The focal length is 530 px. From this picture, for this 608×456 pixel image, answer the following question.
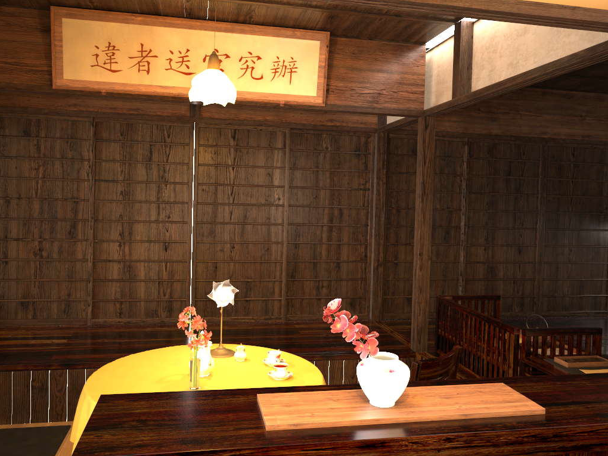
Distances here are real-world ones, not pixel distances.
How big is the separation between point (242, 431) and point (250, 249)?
3741mm

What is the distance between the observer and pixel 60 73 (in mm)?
3815

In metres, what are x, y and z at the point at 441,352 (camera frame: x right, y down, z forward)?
(1.12, 1.01, 4.31)

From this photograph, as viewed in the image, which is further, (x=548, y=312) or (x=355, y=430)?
(x=548, y=312)

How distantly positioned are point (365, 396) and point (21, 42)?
351 centimetres

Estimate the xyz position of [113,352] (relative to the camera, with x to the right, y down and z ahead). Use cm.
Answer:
(-153, 100, 427)

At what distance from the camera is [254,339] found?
4.78m

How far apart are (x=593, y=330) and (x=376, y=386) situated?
225 cm

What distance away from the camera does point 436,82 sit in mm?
4427

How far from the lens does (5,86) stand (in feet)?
12.4

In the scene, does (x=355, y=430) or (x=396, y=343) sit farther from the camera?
(x=396, y=343)

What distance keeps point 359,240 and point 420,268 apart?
1247 millimetres

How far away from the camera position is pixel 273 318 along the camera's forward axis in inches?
215

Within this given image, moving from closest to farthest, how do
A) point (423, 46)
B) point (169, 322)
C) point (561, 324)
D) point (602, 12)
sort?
1. point (602, 12)
2. point (423, 46)
3. point (169, 322)
4. point (561, 324)

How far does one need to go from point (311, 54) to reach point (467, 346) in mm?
2524

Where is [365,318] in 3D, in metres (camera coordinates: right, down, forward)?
(0.66, 0.96, 5.70)

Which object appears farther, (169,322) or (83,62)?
(169,322)

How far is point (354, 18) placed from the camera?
3833 mm

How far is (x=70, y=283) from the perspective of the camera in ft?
16.7

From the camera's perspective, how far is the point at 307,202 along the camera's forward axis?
18.1 feet

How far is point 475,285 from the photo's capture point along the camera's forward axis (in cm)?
591

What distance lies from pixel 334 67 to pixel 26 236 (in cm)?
327

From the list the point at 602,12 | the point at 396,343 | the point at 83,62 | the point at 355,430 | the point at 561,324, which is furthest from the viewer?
the point at 561,324
